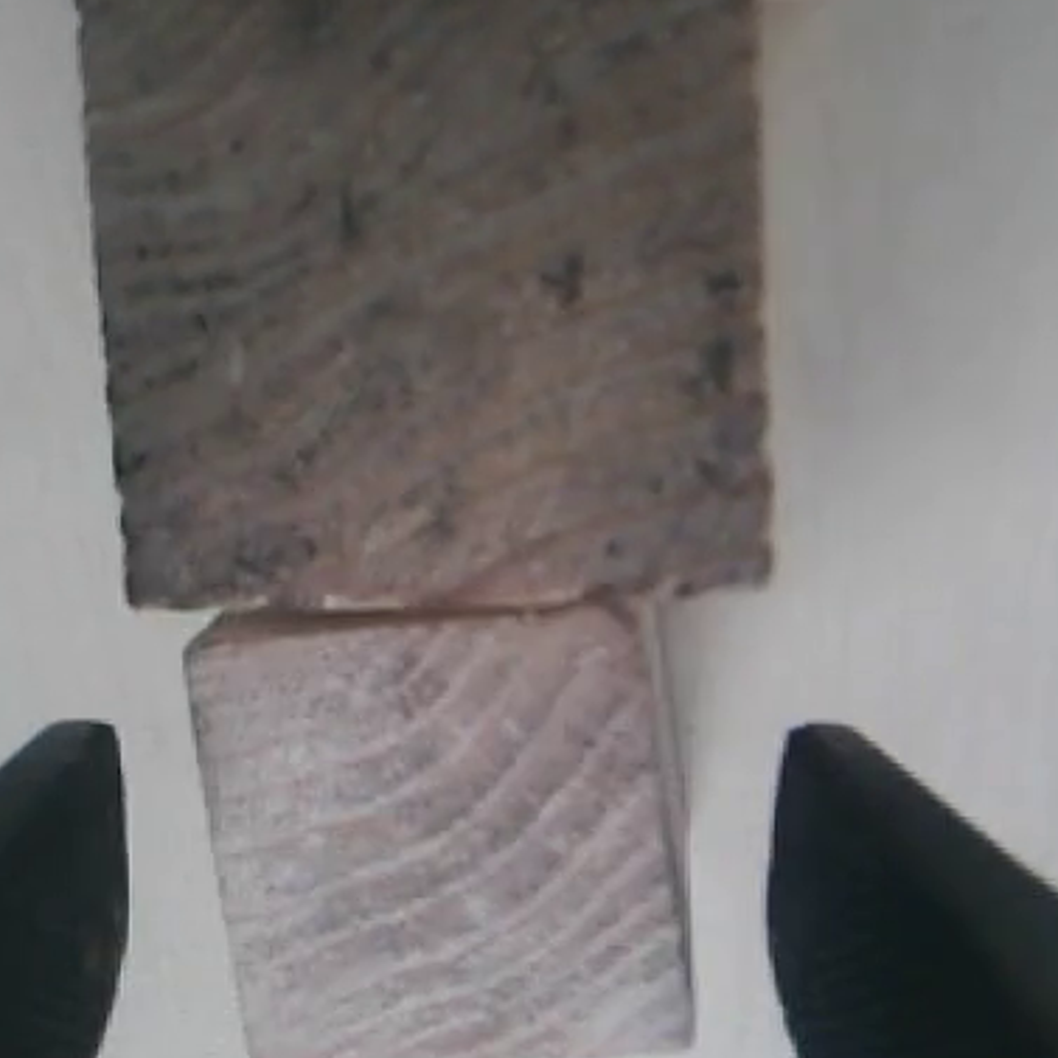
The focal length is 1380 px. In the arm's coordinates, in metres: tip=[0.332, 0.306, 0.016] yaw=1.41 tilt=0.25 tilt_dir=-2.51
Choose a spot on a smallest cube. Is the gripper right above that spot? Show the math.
Smallest cube: at (444, 804)
Spot straight below the gripper: (439, 808)
Error right in the image ≈ 0.002 m
Error up in the image ≈ 0.005 m
Image right, in the arm's axes = (cos(yaw), sin(yaw)) = (cos(1.41), sin(1.41)) = (0.160, 0.987)
Image up, in the arm's axes = (-sin(yaw), cos(yaw)) = (-0.987, 0.160)
Move = error right × image right + error up × image up = 0.002 × (0.160, 0.987) + 0.005 × (-0.987, 0.160) = (-0.005, 0.003) m
Target = tip + move = (0.332, 0.306) + (-0.005, 0.003) = (0.327, 0.309) m
Distance to move = √((-0.005)² + 0.003²) = 0.006 m
Lined up (within 0.02 m)? 0.006 < 0.02, so yes
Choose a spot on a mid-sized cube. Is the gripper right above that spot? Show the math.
Mid-sized cube: at (427, 183)
Spot straight below the gripper: (439, 808)
Error right in the image ≈ 0.000 m
Error up in the image ≈ 0.054 m
Image right, in the arm's axes = (cos(yaw), sin(yaw)) = (cos(1.41), sin(1.41)) = (0.160, 0.987)
Image up, in the arm's axes = (-sin(yaw), cos(yaw)) = (-0.987, 0.160)
Move = error right × image right + error up × image up = 0.000 × (0.160, 0.987) + 0.054 × (-0.987, 0.160) = (-0.053, 0.009) m
Target = tip + move = (0.332, 0.306) + (-0.053, 0.009) = (0.279, 0.315) m
Distance to move = √((-0.053)² + 0.009²) = 0.054 m
Lined up (within 0.02 m)? 0.054 ≥ 0.02, so no
